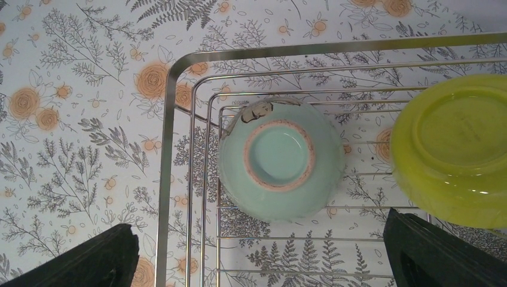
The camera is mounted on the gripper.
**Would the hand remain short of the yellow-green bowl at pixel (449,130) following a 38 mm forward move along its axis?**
Yes.

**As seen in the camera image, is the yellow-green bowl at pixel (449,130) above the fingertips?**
Yes.

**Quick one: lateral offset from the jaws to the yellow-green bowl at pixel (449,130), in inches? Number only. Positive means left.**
-5.0

